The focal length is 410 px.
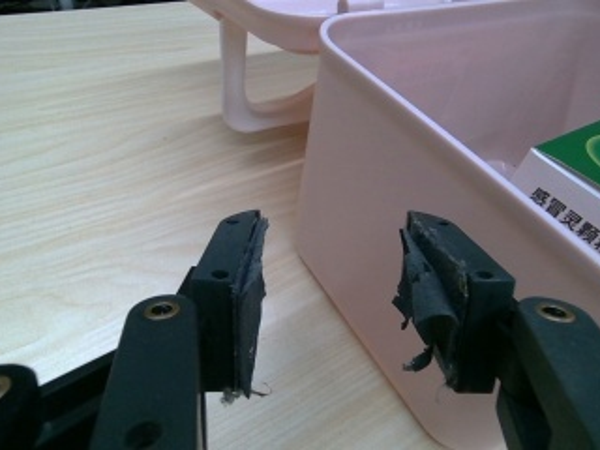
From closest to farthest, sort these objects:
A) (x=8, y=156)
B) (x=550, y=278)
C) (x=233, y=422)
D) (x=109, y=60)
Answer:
1. (x=550, y=278)
2. (x=233, y=422)
3. (x=8, y=156)
4. (x=109, y=60)

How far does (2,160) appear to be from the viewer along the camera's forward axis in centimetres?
26.5

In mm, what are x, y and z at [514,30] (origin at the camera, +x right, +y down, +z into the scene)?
(124, -112, 233)

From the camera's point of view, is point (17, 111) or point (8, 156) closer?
point (8, 156)

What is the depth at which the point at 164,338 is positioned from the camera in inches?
2.49

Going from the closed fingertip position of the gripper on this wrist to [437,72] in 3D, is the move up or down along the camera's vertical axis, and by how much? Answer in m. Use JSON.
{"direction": "up", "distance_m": 0.092}

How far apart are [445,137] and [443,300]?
2.17 inches

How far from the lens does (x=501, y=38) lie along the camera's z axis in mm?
231

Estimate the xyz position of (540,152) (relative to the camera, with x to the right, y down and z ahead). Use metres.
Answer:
(0.125, -0.038, 0.211)

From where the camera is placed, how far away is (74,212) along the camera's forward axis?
24.4 centimetres

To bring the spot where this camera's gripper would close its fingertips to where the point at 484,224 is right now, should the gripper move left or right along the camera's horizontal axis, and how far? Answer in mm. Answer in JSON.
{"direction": "right", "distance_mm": 43}

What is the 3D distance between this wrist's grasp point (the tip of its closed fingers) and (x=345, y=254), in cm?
8.0

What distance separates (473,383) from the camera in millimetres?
79

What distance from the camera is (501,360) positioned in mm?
75

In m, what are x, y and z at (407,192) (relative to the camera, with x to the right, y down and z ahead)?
(0.037, -0.011, 0.139)

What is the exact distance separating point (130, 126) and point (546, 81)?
0.296 meters

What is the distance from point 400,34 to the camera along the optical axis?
191 mm

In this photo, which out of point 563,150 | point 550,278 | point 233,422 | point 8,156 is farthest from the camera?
point 8,156

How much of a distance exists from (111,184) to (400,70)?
0.190 m

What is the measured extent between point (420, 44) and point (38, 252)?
0.756ft

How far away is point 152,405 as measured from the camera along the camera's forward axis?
5.1 centimetres

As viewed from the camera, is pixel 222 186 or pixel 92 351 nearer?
pixel 92 351

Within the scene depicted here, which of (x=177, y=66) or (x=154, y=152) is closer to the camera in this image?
(x=154, y=152)

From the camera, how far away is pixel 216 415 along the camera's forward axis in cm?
17.8

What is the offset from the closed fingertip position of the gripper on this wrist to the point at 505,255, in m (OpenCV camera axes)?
(0.048, 0.001, 0.001)

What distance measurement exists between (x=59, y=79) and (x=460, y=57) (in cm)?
31.0

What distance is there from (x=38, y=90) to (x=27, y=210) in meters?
0.136
